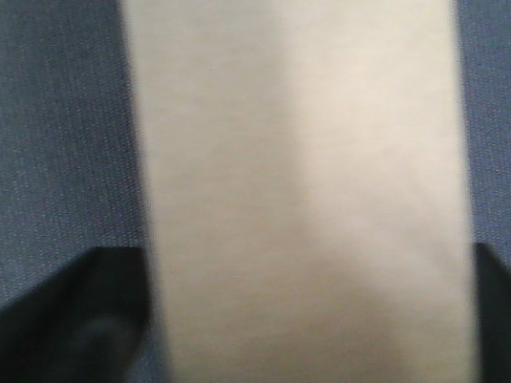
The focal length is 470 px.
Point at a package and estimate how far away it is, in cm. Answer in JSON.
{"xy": [294, 172], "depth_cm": 7.5}
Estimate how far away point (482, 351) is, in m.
0.075
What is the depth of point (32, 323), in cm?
7.3
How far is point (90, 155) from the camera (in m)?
0.226
